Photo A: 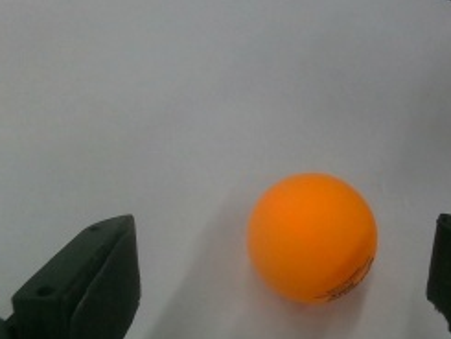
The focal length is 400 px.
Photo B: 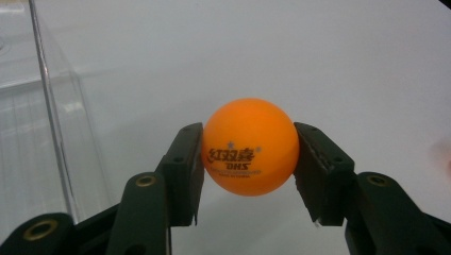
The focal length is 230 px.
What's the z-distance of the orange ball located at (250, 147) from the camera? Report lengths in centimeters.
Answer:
The orange ball located at (250, 147) is at a depth of 7.0 centimeters.
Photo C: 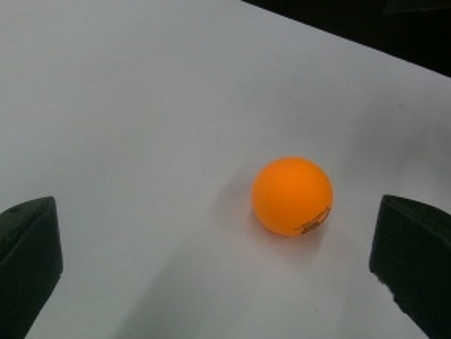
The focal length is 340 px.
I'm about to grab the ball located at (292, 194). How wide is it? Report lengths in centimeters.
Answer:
Measured across, the ball located at (292, 194) comes to 3.9 centimeters.
